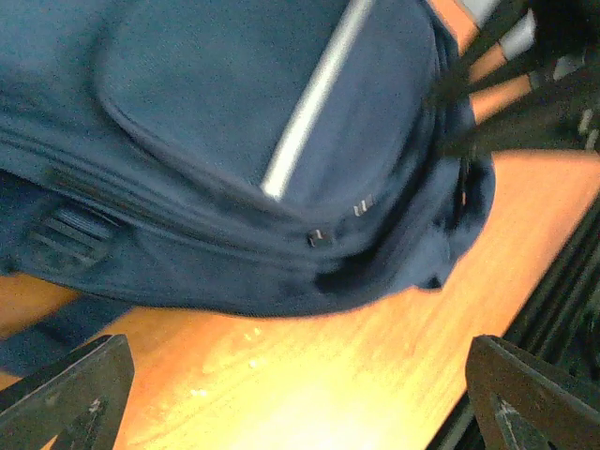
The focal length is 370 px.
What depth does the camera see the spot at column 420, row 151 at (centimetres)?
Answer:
23.9
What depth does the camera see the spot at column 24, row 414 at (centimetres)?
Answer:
6.1
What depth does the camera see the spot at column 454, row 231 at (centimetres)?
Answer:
24.2
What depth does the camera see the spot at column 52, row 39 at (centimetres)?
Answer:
14.8
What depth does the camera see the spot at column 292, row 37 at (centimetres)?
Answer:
20.9
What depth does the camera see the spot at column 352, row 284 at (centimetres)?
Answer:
20.7
